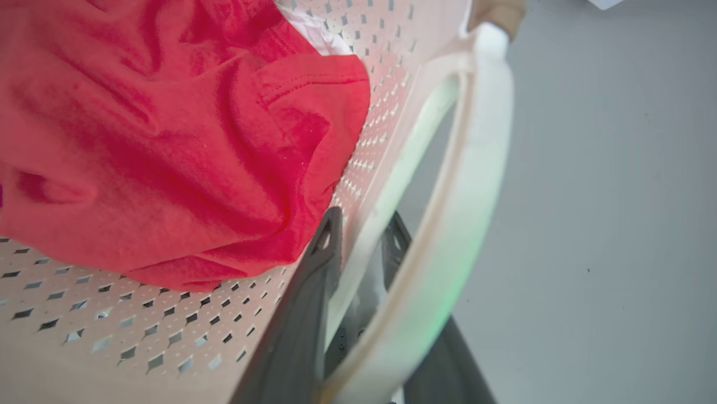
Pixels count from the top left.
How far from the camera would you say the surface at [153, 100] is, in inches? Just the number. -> 6.0
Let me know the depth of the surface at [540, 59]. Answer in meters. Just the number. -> 0.386
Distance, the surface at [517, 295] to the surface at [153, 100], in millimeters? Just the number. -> 445
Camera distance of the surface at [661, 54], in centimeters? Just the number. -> 38.1
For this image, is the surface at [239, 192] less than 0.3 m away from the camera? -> Yes
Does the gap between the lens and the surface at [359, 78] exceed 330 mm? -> No
